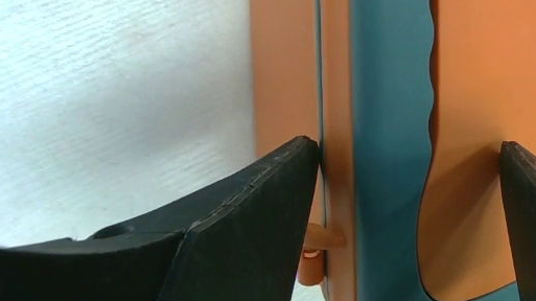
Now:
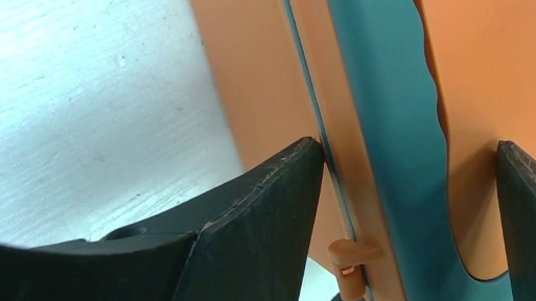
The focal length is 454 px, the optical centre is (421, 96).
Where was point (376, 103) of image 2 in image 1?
moved
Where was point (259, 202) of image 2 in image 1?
on the gripper
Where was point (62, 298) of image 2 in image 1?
on the gripper
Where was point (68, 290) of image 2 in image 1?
on the gripper
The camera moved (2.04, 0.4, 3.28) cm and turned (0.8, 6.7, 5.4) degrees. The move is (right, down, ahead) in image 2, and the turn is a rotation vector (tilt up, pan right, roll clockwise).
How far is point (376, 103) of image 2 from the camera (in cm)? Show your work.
Same point in image 1: it moved, so can't triangulate
Depth by eye ≈ 11.8 cm
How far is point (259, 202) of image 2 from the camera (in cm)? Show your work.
Same point in image 1: it moves with the camera, so can't triangulate
Depth by eye ≈ 9.4 cm
